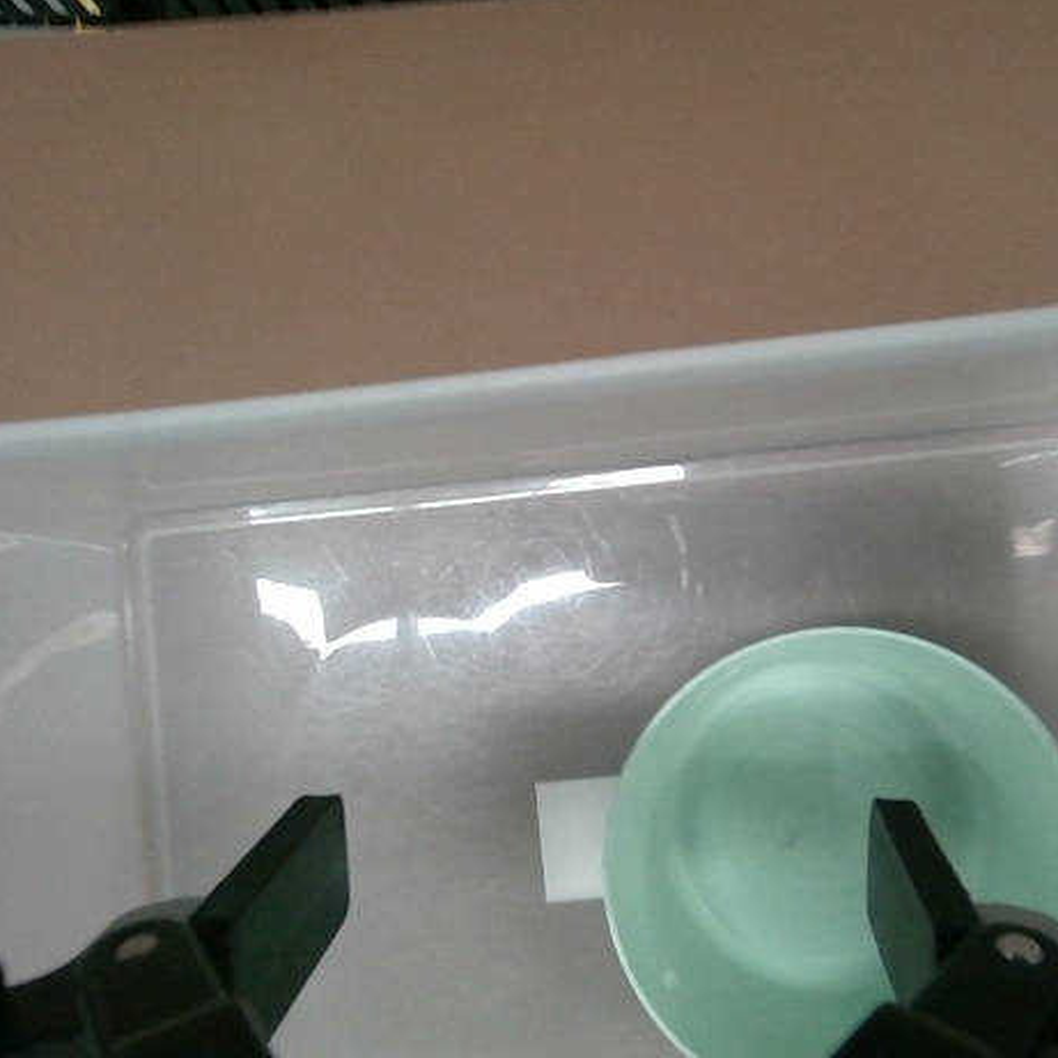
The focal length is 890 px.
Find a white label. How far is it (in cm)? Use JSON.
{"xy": [577, 838], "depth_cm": 26.7}
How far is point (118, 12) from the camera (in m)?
0.327
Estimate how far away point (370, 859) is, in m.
0.269
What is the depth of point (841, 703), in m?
0.264
